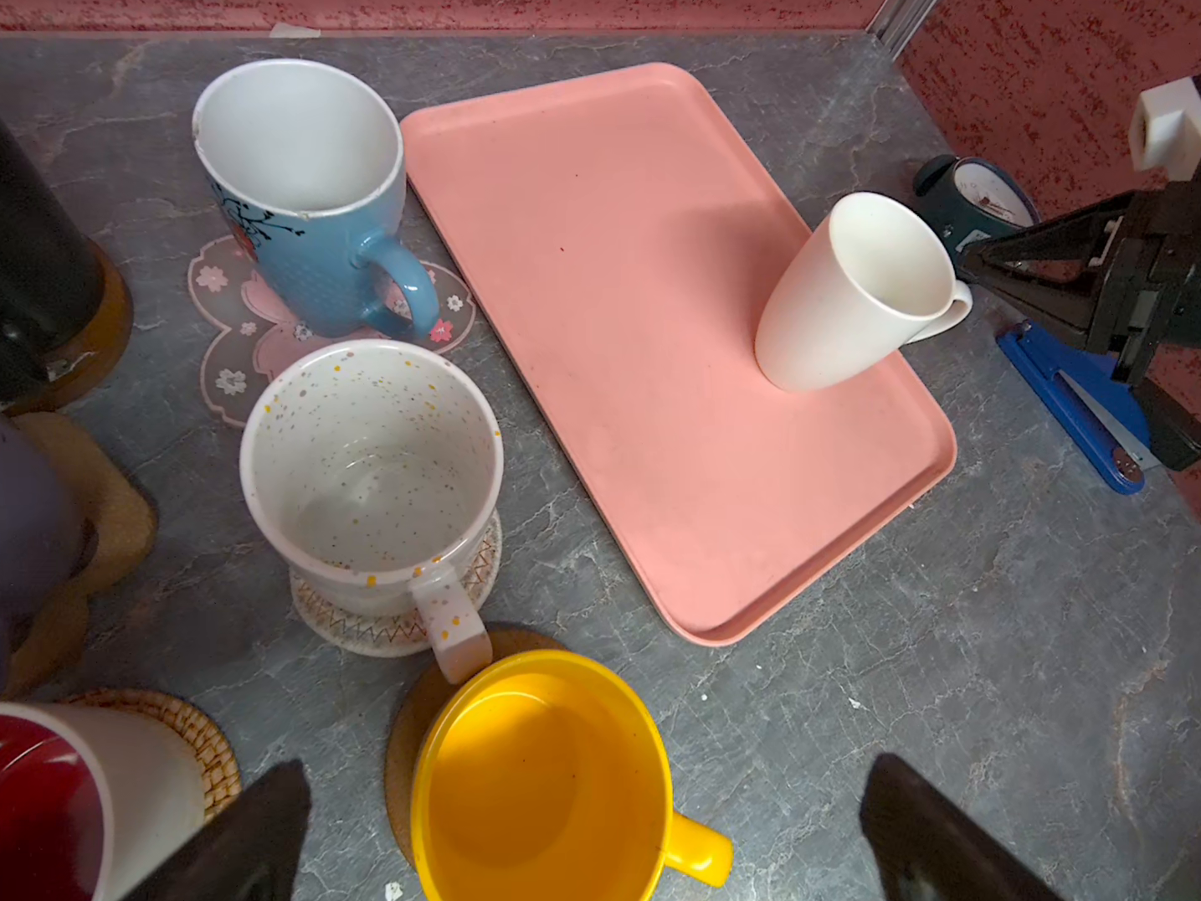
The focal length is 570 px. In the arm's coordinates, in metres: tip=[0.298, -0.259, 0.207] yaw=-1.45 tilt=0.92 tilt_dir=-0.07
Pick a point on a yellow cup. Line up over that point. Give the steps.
Yellow cup: at (536, 813)
Spot straight below the gripper: (480, 763)
Offset right in the image ≈ 0.026 m
Offset up in the image ≈ -0.019 m
Image right, in the arm's axes = (cos(yaw), sin(yaw)) = (cos(-1.45), sin(-1.45)) = (0.121, -0.993)
Image up, in the arm's axes = (-sin(yaw), cos(yaw)) = (0.993, 0.121)
Move = offset right × image right + offset up × image up = 0.026 × (0.121, -0.993) + (-0.019) × (0.993, 0.121) = (-0.016, -0.028) m
New position = tip + move = (0.298, -0.259) + (-0.016, -0.028) = (0.282, -0.287) m
Distance to move = √((-0.016)² + (-0.028)²) = 0.032 m
Already lined up (within 0.02 m)? 0.032 ≥ 0.02, so no
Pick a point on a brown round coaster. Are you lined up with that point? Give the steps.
Brown round coaster: at (414, 717)
Spot straight below the gripper: (480, 763)
Offset right in the image ≈ -0.030 m
Offset up in the image ≈ 0.018 m
Image right, in the arm's axes = (cos(yaw), sin(yaw)) = (cos(-1.45), sin(-1.45)) = (0.121, -0.993)
Image up, in the arm's axes = (-sin(yaw), cos(yaw)) = (0.993, 0.121)
Move = offset right × image right + offset up × image up = -0.030 × (0.121, -0.993) + 0.018 × (0.993, 0.121) = (0.014, 0.032) m
New position = tip + move = (0.298, -0.259) + (0.014, 0.032) = (0.312, -0.227) m
Distance to move = √(0.014² + 0.032²) = 0.035 m
Lined up (within 0.02 m)? 0.035 ≥ 0.02, so no
